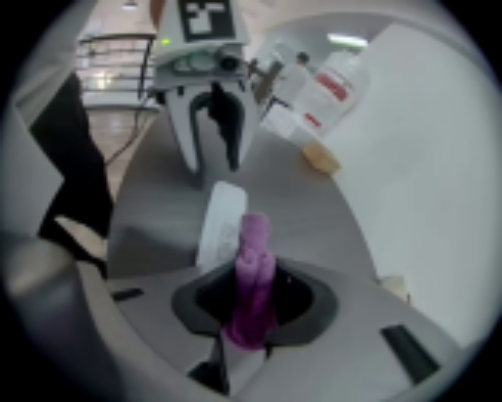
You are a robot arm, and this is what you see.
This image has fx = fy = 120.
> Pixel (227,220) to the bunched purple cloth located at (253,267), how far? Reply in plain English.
Close to 2.8 inches.
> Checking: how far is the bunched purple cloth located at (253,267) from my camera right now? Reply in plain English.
About 3.3 inches from the camera.
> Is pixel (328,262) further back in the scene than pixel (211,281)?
yes
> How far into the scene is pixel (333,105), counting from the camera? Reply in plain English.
Close to 16.8 inches.
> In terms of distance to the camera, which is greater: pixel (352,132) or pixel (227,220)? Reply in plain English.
The farther one is pixel (352,132).
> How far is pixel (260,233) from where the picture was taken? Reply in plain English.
Maybe 4.1 inches.
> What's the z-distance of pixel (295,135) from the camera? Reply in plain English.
Its depth is about 20.8 inches.
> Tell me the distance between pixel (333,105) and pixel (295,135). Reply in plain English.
Estimated: 10.3 inches.
